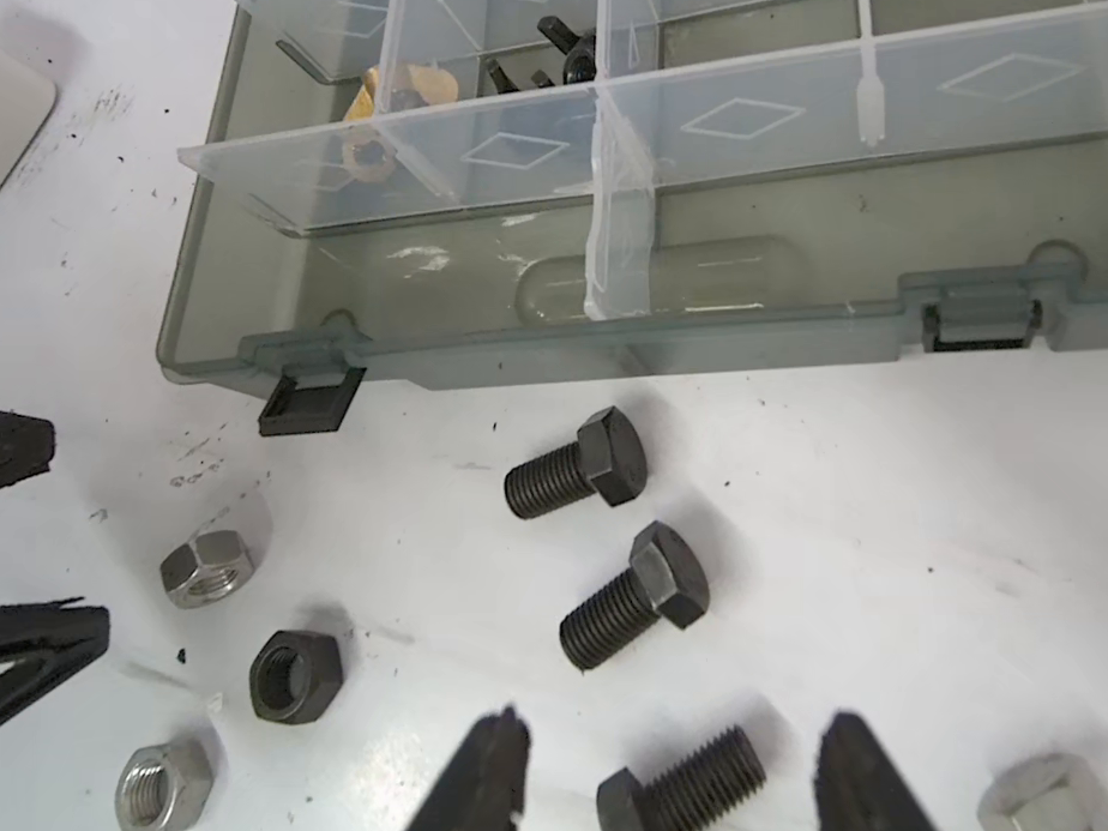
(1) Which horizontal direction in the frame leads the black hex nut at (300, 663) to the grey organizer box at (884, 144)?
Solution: Right.
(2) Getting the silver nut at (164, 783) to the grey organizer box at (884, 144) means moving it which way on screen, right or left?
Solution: Right.
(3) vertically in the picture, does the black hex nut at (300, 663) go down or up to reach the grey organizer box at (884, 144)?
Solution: Up.
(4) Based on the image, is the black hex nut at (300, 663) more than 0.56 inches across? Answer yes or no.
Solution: Yes.
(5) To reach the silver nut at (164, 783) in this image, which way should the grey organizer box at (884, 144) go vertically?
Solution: Down.
